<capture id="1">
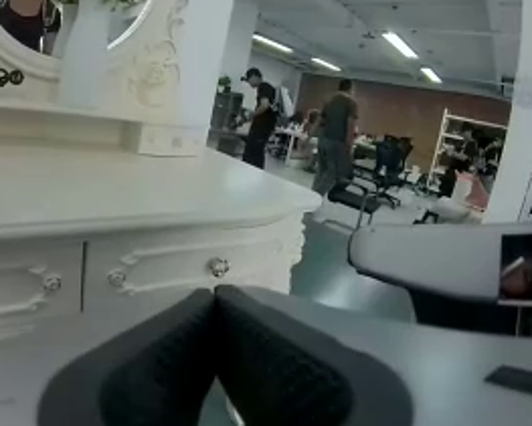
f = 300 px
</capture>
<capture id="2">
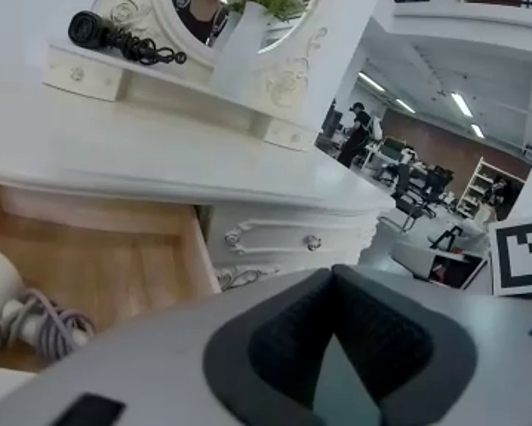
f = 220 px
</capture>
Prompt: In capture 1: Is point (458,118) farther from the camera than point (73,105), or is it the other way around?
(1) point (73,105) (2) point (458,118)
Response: 2

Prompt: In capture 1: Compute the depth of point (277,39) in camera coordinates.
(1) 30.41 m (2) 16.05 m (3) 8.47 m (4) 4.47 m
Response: 4

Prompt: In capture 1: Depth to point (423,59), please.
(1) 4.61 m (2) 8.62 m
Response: 1

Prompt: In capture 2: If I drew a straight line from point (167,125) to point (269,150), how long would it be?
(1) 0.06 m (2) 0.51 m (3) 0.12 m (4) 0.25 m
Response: 4

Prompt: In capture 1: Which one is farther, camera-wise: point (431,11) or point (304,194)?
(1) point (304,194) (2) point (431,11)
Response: 2

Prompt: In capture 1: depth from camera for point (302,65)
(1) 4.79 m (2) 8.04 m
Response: 1

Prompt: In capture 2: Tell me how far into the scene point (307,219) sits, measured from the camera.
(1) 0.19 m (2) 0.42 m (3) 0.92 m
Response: 2

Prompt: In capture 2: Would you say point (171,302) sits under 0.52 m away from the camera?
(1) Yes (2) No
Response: 1

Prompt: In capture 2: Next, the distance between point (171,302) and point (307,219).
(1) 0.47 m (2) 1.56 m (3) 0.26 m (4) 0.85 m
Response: 3

